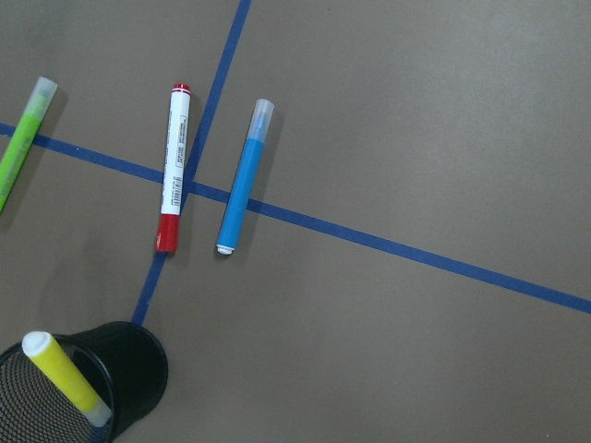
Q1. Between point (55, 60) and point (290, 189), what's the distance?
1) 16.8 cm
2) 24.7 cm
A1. 2) 24.7 cm

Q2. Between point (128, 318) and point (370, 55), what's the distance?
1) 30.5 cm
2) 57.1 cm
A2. 1) 30.5 cm

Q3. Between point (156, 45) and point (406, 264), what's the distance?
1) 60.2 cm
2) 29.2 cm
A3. 2) 29.2 cm

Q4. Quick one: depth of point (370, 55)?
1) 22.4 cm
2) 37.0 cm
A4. 2) 37.0 cm

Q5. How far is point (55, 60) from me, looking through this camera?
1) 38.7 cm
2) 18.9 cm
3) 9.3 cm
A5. 1) 38.7 cm

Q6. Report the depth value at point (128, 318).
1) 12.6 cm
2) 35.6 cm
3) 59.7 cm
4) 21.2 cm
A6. 2) 35.6 cm

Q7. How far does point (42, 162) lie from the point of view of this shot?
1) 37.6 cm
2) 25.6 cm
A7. 1) 37.6 cm

